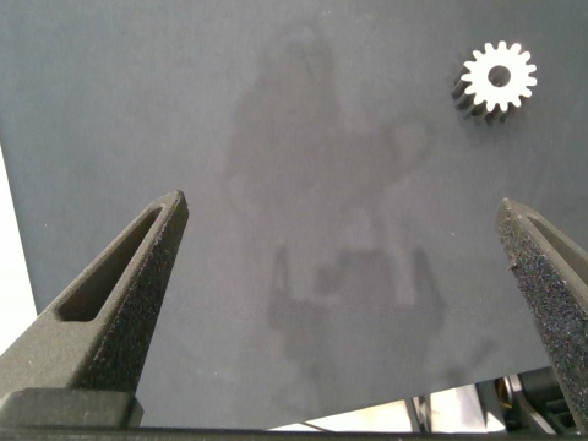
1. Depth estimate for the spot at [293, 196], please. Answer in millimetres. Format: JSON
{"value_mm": 323}
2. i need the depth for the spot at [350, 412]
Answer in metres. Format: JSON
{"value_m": 0.311}
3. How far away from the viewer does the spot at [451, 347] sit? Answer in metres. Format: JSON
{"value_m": 0.301}
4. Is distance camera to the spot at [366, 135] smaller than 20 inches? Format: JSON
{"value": true}
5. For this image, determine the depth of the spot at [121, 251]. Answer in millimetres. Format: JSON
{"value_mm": 97}
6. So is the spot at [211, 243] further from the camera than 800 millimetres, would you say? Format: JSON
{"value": false}
